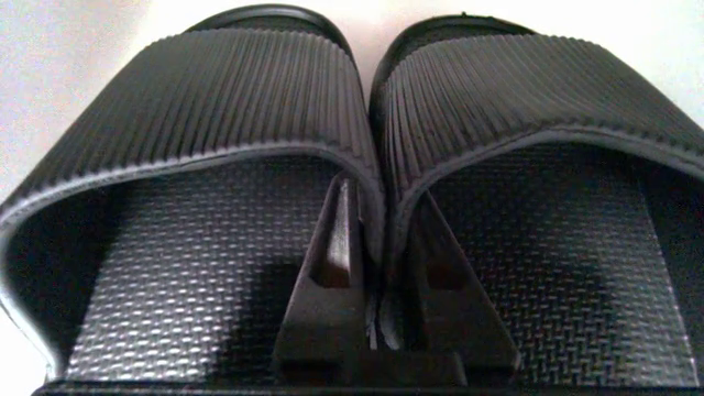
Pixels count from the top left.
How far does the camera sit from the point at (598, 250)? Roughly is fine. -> 16cm
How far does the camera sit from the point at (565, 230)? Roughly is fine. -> 16cm
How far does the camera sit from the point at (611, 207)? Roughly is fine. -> 16cm
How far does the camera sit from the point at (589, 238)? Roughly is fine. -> 16cm
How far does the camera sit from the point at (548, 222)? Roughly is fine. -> 16cm
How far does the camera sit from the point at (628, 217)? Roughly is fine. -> 17cm
